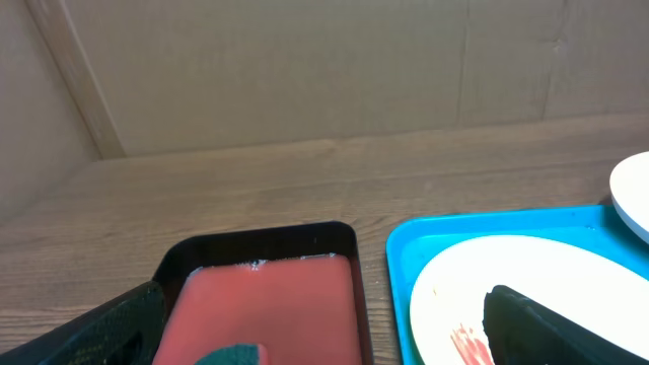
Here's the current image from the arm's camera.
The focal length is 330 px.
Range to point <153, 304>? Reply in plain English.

I'd say 8.8 cm.

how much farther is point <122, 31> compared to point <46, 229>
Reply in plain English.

My estimate is 9.4 cm.

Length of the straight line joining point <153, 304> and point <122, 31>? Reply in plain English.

Somewhere around 64.6 cm.

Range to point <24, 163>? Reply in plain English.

Around 55.7 cm.

